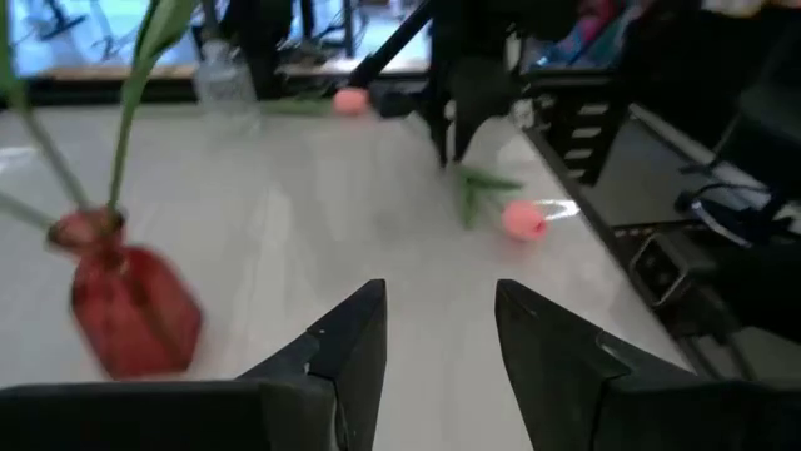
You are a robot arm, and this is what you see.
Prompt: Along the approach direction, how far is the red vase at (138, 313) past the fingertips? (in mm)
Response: 112 mm

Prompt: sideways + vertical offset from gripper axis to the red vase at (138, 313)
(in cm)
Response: Left: 17.0 cm and down: 7.4 cm

